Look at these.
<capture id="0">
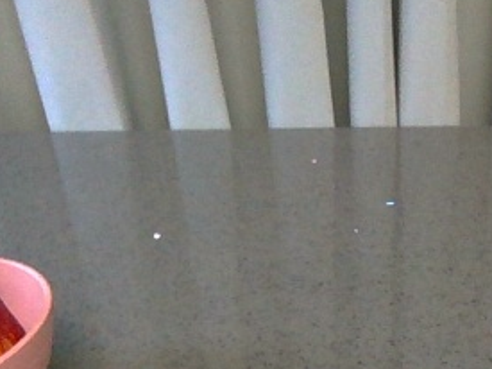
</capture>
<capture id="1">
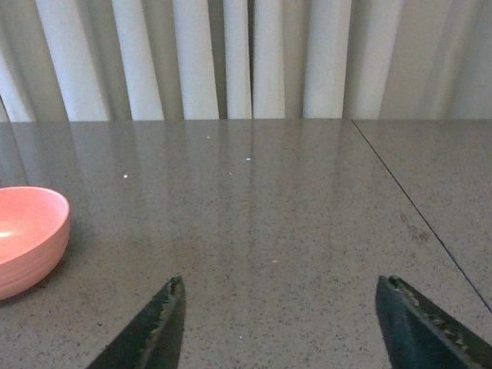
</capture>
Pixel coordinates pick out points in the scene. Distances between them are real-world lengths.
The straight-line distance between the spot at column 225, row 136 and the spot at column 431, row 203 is 32.9 cm.
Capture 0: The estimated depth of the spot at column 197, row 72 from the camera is 70.3 cm.
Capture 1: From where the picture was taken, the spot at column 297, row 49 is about 66.3 cm away.
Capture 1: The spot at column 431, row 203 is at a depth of 43.6 cm.
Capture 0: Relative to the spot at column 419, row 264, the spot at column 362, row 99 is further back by 24.1 cm.
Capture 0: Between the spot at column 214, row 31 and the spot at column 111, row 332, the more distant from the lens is the spot at column 214, row 31.
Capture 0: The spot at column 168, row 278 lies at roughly 46.2 cm from the camera.
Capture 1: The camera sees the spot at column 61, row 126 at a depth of 66.0 cm.
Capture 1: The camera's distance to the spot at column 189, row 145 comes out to 59.0 cm.
